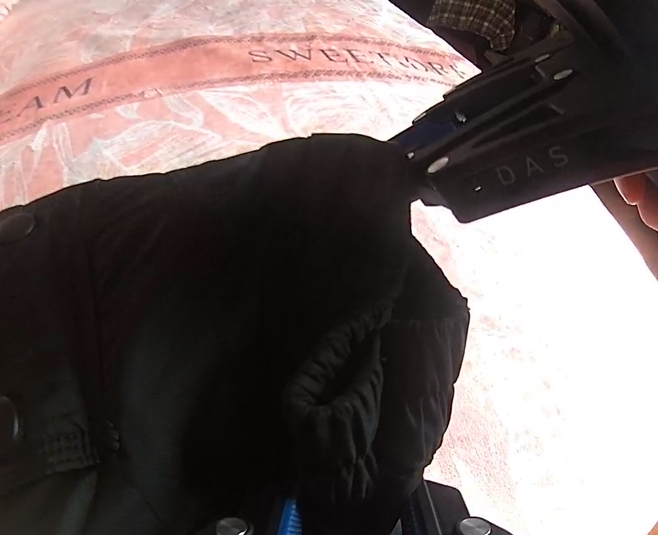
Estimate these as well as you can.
Question: Depth reading at the spot at pixel (418, 462)? Answer in mm. No need to be exact. Answer in JSON.
Answer: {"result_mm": 88}

Question: Depth reading at the plaid cloth at (474, 12)? Answer in mm. No need to be exact. Answer in JSON.
Answer: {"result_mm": 1614}

Question: Depth reading at the spot at pixel (653, 184)? Answer in mm. No need to be exact. Answer in JSON.
Answer: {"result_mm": 120}

Question: Depth reading at the pink bedspread at (196, 99)? Answer in mm. No need to be exact. Answer in JSON.
Answer: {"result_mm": 338}

Question: Depth reading at the spot at pixel (512, 348)? Answer in mm. No need to be exact. Answer in JSON.
Answer: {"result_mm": 246}

